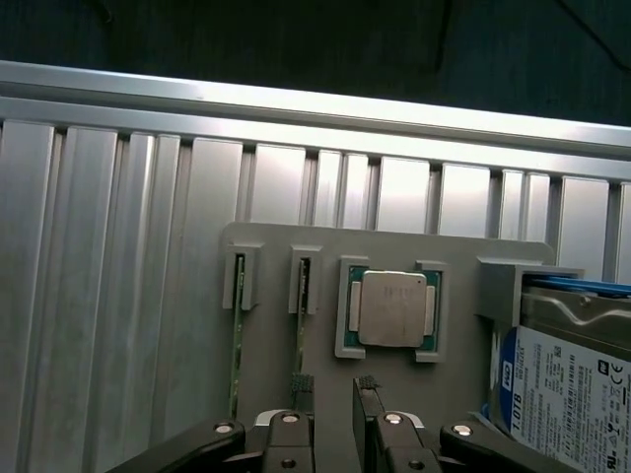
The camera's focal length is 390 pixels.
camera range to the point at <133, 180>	9.7 inches.
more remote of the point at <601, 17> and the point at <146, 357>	The point at <601, 17>.
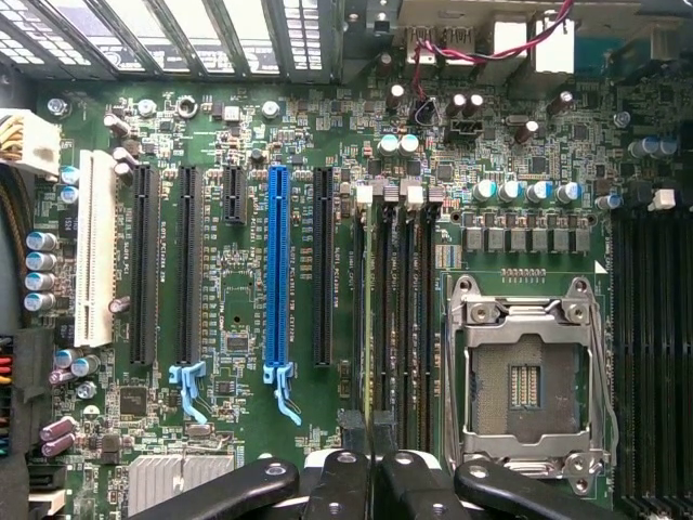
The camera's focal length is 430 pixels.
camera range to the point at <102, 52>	7.2 inches.
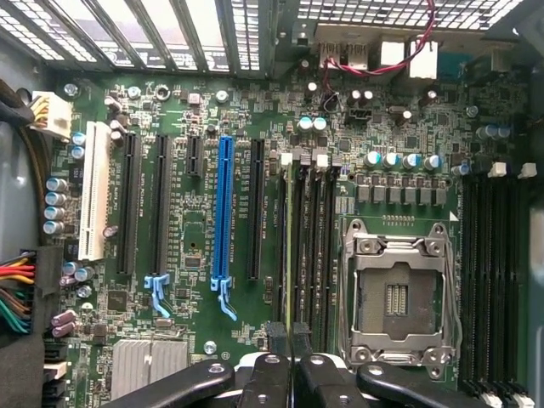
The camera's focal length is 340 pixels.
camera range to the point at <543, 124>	8.8 inches.
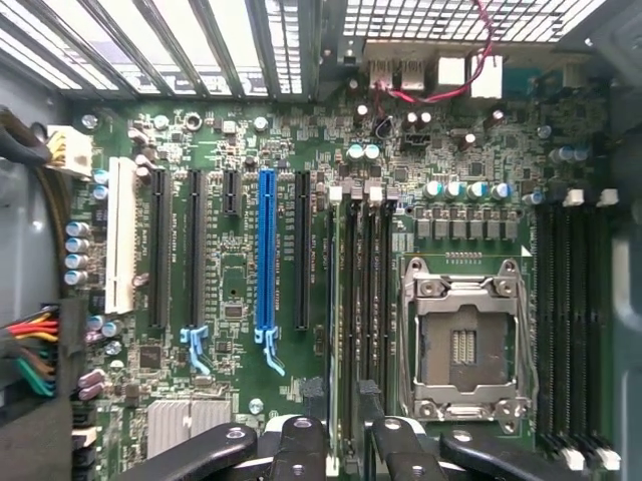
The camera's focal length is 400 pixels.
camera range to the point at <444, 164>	9.5 inches.
